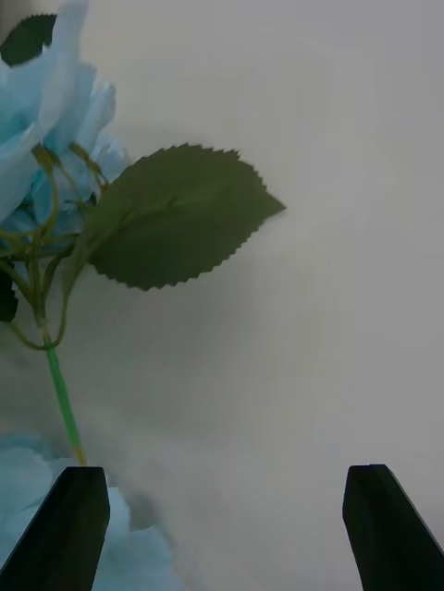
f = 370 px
How far away from the viewer does the green stem seen at (x=59, y=393) sit?
Answer:
178 mm
Give me the range from the camera to the broad leaf seen at (x=176, y=216).
Answer:
179 mm
distance camera the spot at (x=138, y=92)
Answer:
196 mm
Distance of the broad leaf seen at (x=176, y=216) relative to the green stem seen at (x=59, y=393)?
Answer:
105 mm
What's the camera depth reading for the spot at (x=140, y=50)?
Answer:
198 mm
need distance the spot at (x=138, y=92) to the spot at (x=168, y=256)
Answer:
93 mm
How far is the spot at (x=200, y=252) to the spot at (x=55, y=301)?
Answer:
79 mm
Depth to the spot at (x=200, y=252), please.
Answer:
183 mm
